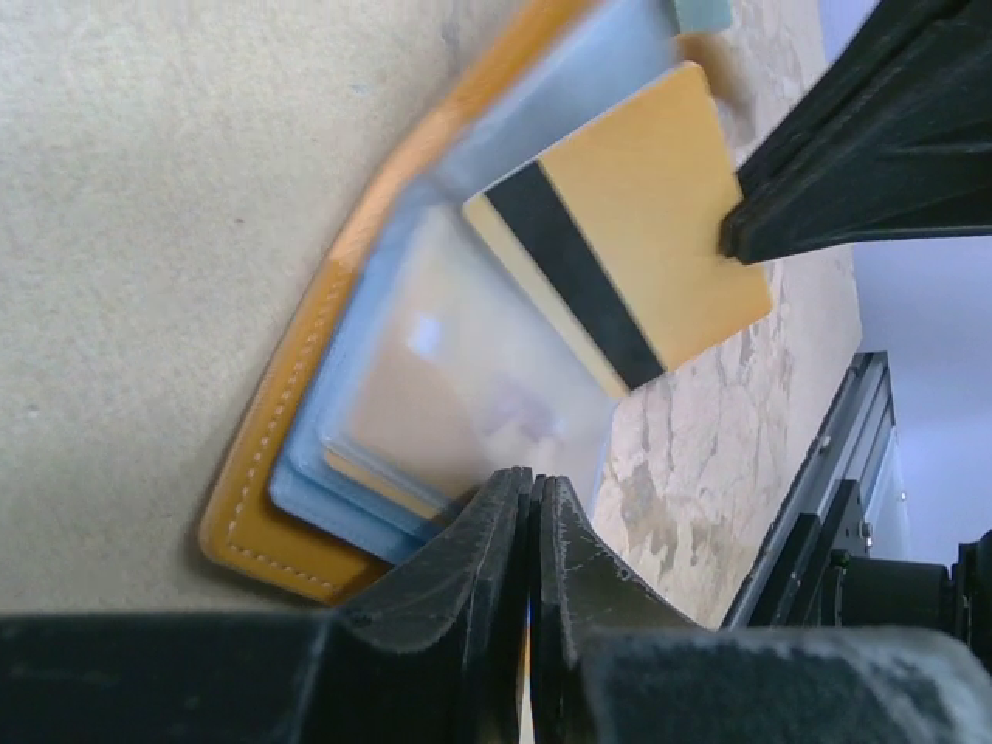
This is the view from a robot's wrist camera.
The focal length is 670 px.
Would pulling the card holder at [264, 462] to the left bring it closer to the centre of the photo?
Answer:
No
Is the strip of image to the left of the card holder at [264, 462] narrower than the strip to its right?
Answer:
Yes
